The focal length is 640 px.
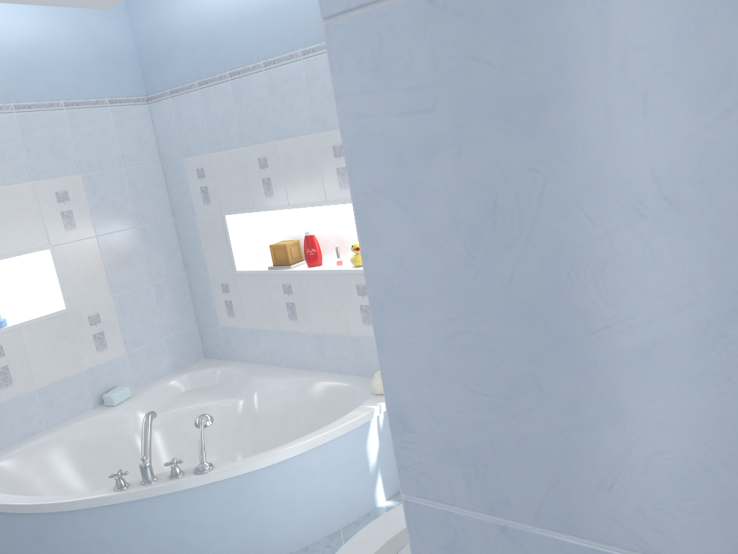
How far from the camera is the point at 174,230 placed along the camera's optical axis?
3817mm

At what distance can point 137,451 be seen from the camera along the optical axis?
3304 mm

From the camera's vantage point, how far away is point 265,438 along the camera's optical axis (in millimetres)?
3357

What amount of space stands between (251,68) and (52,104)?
3.45 ft

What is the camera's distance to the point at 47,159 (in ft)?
10.6

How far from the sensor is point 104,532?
248 cm

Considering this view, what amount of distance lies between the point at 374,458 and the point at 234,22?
7.14 ft

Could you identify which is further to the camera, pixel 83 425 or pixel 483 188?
pixel 83 425

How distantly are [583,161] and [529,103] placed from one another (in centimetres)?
4

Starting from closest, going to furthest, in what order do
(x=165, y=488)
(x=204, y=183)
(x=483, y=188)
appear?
1. (x=483, y=188)
2. (x=165, y=488)
3. (x=204, y=183)

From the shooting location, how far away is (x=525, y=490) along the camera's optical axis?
0.40 metres

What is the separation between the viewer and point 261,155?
10.6ft

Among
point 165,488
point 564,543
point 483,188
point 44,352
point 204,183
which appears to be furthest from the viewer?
point 204,183

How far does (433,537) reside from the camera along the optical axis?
18.2 inches

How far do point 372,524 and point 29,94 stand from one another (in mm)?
2886

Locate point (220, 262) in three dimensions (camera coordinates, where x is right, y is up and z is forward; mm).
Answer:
(-854, 81, 3667)

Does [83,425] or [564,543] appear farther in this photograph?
[83,425]

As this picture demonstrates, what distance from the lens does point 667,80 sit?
30 cm

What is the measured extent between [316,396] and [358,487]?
634 mm

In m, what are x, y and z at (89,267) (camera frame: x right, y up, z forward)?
(-1.49, 0.05, 3.40)

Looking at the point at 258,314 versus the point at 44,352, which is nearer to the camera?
the point at 44,352

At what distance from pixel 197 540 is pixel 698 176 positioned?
2610 millimetres

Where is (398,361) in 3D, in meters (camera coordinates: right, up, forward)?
(0.02, -0.06, 0.44)
